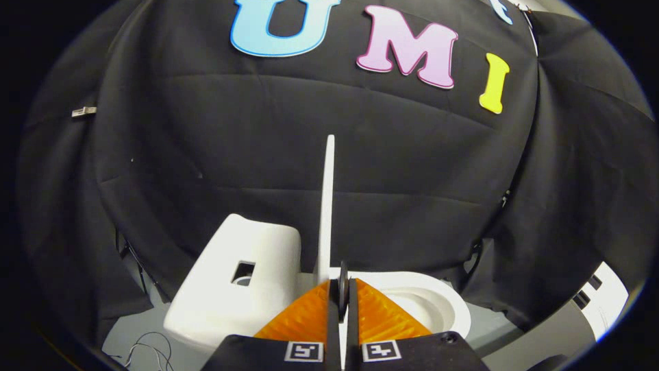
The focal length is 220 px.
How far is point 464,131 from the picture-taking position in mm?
731

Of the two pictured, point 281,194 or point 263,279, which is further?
point 281,194

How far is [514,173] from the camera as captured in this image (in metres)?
0.858

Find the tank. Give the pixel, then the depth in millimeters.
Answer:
(235, 280), 319 millimeters

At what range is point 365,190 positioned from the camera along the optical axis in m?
0.763

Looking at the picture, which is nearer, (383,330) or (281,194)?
(383,330)

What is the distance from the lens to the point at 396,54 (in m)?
0.584

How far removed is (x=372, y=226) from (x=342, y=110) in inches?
19.57

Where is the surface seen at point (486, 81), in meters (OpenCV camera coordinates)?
(0.622, -0.496, 0.646)

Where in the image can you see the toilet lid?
[327, 205]

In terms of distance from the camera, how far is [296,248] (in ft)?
1.481

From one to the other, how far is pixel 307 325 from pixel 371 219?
0.757 m

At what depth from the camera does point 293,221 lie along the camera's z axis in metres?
0.760

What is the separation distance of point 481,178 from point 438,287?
0.597 meters

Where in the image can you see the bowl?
(433, 304)

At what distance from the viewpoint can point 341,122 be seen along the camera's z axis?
65.8 cm

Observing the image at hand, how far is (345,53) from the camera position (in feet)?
1.869

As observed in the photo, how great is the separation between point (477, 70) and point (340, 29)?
0.554 metres

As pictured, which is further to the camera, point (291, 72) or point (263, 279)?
point (291, 72)

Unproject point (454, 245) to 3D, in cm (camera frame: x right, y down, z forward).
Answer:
(64.0, 35.3, 98.9)
